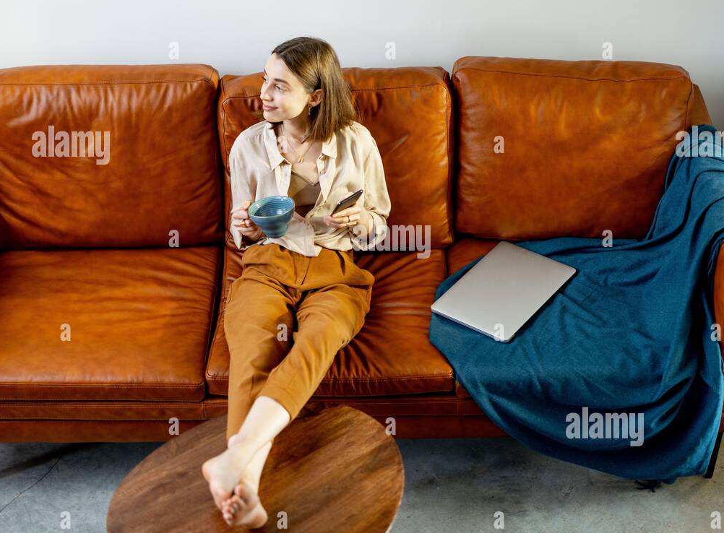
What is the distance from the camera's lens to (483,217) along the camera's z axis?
294cm

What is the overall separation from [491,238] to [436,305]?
0.43 meters

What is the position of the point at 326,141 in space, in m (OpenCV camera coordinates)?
(-0.10, -0.35, 2.63)

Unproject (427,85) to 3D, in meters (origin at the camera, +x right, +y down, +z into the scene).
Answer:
(0.20, -0.55, 2.83)

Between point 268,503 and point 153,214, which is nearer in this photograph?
point 268,503

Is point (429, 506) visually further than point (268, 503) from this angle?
Yes

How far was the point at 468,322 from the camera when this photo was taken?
8.56 feet

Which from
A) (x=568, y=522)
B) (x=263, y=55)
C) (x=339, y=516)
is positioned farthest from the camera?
(x=263, y=55)

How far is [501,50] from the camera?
120 inches

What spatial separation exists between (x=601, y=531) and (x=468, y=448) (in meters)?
0.47

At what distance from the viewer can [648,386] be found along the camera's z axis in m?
2.44

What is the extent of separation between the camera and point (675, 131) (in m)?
2.79

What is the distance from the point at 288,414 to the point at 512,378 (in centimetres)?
62

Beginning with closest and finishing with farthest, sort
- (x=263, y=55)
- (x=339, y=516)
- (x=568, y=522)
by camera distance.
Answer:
(x=339, y=516), (x=568, y=522), (x=263, y=55)

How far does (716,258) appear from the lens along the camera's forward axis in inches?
95.0

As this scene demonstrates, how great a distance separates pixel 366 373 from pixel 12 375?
37.1 inches

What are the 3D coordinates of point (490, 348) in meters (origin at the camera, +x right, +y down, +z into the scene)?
(0.35, 0.22, 2.54)

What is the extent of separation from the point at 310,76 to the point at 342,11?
58cm

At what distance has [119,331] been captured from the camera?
8.69ft

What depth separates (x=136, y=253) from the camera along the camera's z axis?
9.81 ft

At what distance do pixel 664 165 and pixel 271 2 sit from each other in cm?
133

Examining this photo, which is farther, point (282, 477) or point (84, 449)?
point (84, 449)

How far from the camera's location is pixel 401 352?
256cm
